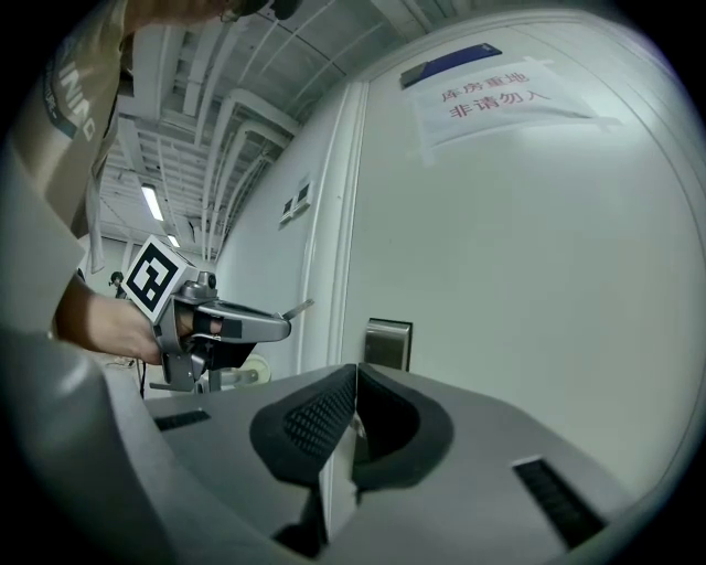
How far off is the lock plate @ (387,341) from whoever took this picture in centimetres?
=> It's roughly 21.8 cm from the lens.
Measure how far the lock plate @ (387,341) and point (424,371) are from each other. Measure in centimetres.
=> The distance is about 6.1 cm.
How far is point (410,260) from where the picture was taken in centimetres?
=> It's 22.5 cm away.
Can you estimate how far point (237,196) is from point (373,183) in centimetres?
=> Roughly 224.2 cm.
Distance, point (410,260) to point (473,305) in centimetres?
=> I'd say 9.9 cm.
depth of point (268,338)
Measure in centimetres.
=> Roughly 17.1 cm.
whether point (424,371) is farther from the viewer than point (255,160)
(yes/no)
=> no
Is point (237,196) more distant from the camera than 130 cm? (yes/no)
=> yes
